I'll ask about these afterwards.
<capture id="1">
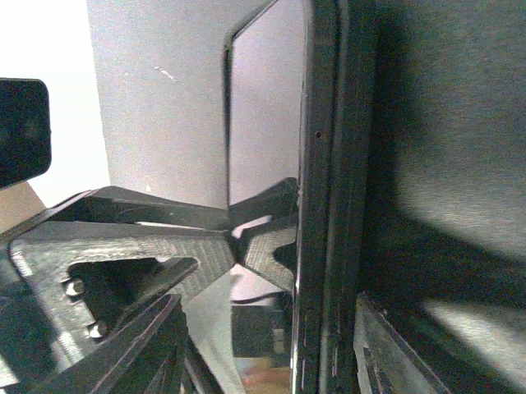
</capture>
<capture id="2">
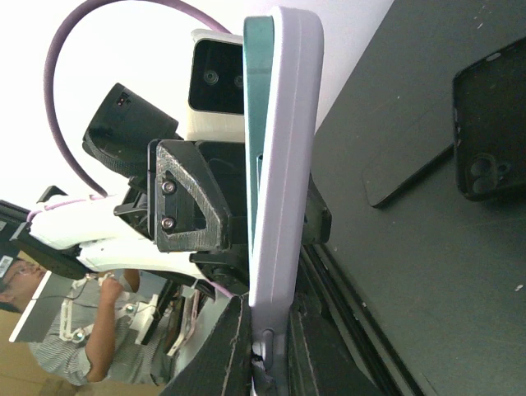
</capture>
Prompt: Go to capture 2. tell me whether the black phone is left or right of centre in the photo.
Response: right

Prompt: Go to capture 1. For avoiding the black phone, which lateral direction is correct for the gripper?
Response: right

